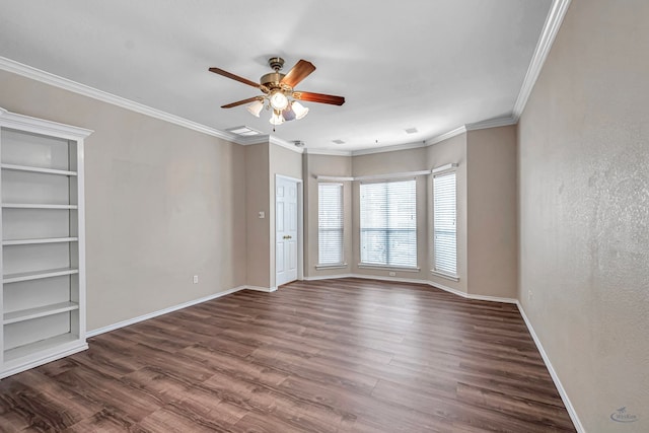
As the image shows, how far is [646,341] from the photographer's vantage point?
1.17 m

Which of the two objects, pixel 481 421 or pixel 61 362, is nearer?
pixel 481 421

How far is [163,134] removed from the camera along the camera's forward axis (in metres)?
4.31

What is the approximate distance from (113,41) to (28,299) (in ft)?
8.58

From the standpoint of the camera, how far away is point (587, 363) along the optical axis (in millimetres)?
1740

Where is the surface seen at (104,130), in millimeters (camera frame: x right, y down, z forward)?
(-2663, -1046, 3609)

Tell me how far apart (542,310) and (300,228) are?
4.48m

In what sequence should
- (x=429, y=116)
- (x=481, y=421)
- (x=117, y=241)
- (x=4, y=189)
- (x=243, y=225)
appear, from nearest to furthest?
(x=481, y=421), (x=4, y=189), (x=117, y=241), (x=429, y=116), (x=243, y=225)

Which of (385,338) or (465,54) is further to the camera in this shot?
(385,338)

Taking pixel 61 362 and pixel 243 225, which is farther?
pixel 243 225

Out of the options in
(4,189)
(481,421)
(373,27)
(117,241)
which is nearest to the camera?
(481,421)

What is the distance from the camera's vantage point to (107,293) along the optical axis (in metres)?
3.62

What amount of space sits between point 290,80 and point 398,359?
111 inches

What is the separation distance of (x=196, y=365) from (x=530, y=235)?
12.5 feet

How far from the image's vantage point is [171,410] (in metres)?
2.17

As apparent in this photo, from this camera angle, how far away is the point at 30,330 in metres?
2.98

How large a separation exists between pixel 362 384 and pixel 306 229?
4192mm

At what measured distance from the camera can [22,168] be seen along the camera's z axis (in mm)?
2740

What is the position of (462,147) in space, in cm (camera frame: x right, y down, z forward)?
(234, -116, 502)

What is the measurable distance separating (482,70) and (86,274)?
4.86 meters

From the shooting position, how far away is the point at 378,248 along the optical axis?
6.55 m

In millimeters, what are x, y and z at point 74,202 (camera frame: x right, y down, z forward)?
(-2644, -150, 3146)

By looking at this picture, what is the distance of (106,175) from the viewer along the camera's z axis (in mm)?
3617
